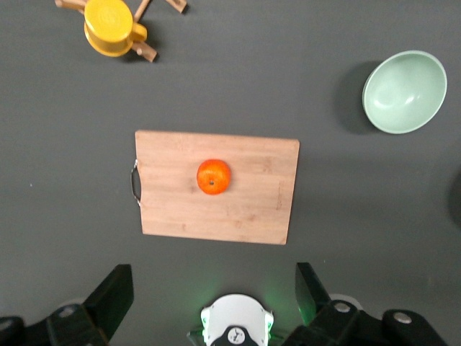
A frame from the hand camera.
quick one: wrist camera frame, up or down for the fingers to point at the orange
Up
How far forward must the end effector still travel before its fingertips draw even with the orange?
Approx. 36.7 centimeters
Align with the orange: left or right?
Left
